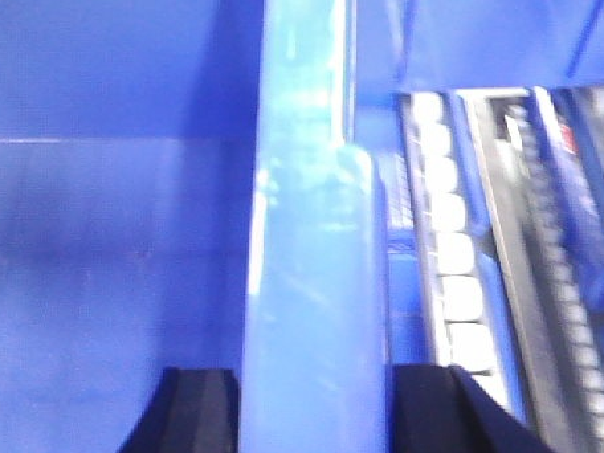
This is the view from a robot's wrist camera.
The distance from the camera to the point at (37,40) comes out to 26.2 centimetres.
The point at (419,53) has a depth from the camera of 51.5 centimetres.
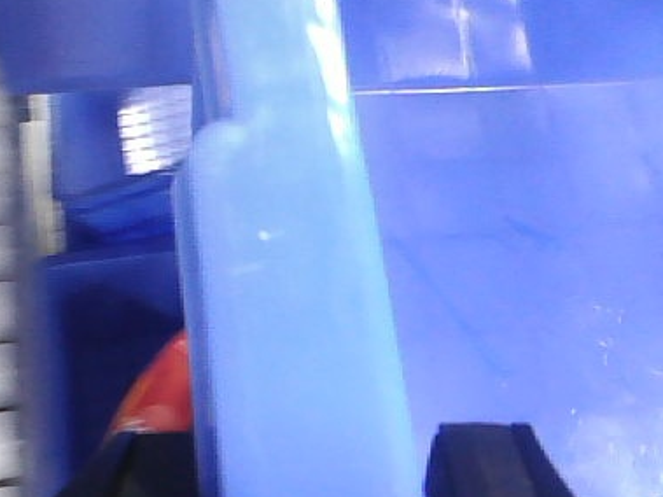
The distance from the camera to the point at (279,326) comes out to 9.4 centimetres.
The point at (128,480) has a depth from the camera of 9.4 centimetres.
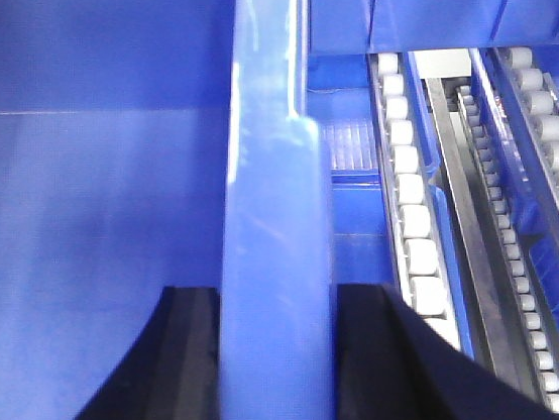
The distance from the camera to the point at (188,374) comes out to 8.4 centimetres.
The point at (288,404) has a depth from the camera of 9.3 centimetres.
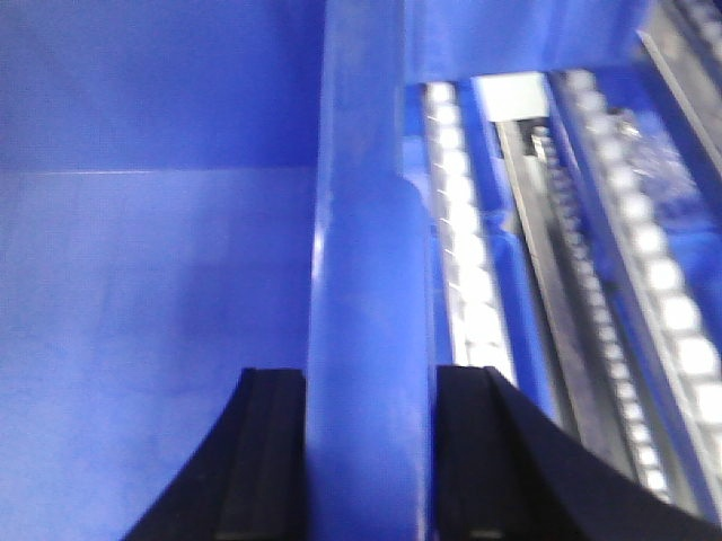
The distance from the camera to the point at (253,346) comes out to 27.2 centimetres.
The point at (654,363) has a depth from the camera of 41.5 centimetres.
